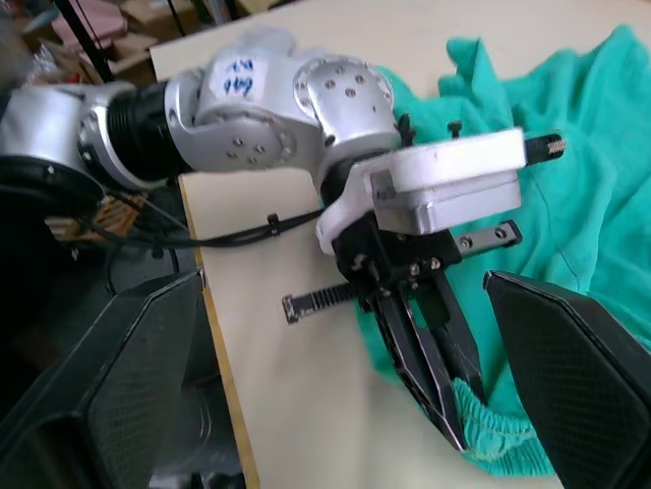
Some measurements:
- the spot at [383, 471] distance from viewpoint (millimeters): 198
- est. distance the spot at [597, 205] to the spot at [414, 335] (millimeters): 171
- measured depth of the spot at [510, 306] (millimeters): 93
